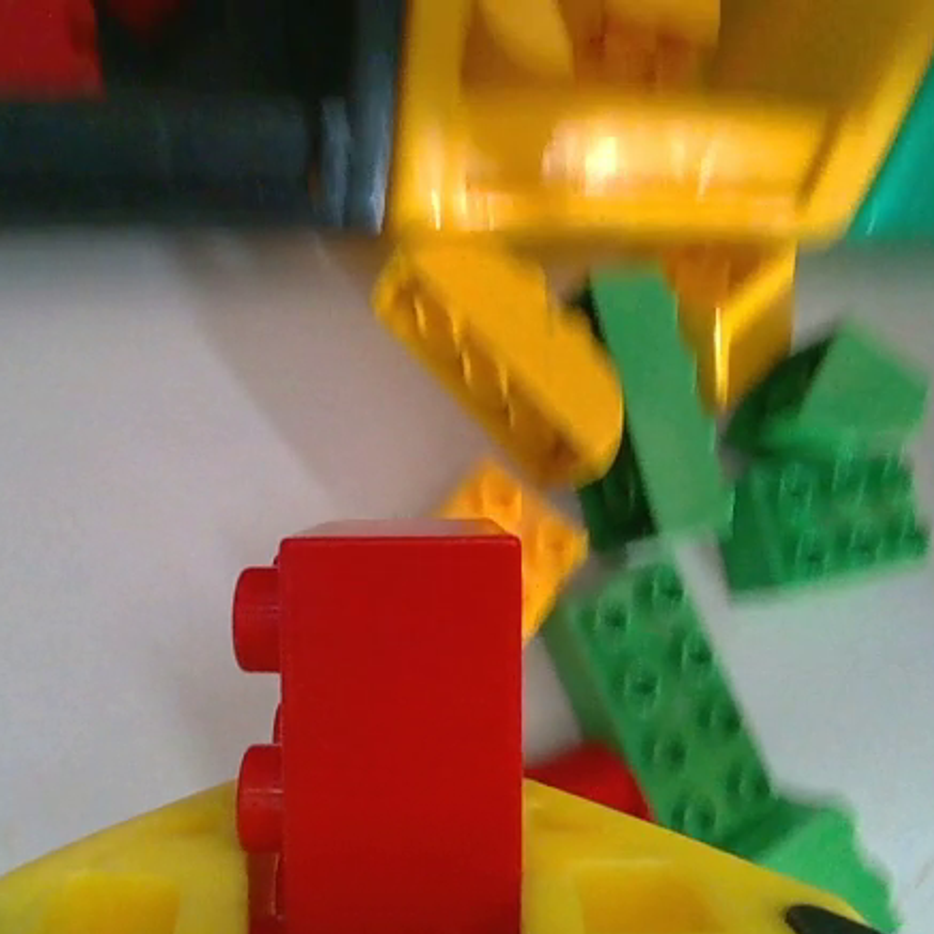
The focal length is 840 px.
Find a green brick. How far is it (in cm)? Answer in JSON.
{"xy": [640, 674], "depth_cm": 18.9}
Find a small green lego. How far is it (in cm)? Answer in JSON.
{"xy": [845, 396], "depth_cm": 20.1}
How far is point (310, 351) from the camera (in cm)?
20.5
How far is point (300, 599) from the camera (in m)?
0.069
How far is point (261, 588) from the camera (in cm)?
7.5
